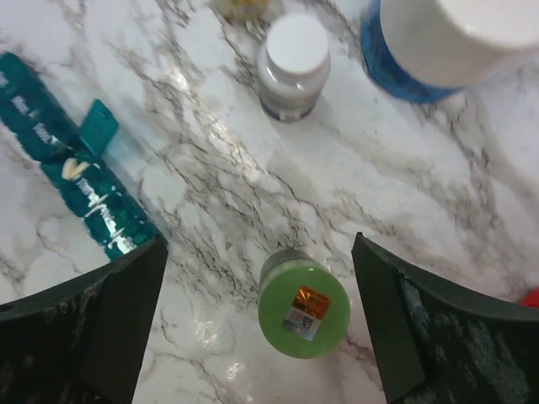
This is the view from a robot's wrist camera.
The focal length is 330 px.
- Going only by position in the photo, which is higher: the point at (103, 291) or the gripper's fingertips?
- In the photo, the gripper's fingertips appear higher than the point at (103, 291).
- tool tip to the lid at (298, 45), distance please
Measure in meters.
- I estimate 0.129 meters.
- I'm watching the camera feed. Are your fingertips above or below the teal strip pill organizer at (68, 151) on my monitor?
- The fingertips appear below the teal strip pill organizer at (68, 151) in the picture.
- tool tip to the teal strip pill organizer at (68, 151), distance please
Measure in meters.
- I estimate 0.203 meters.
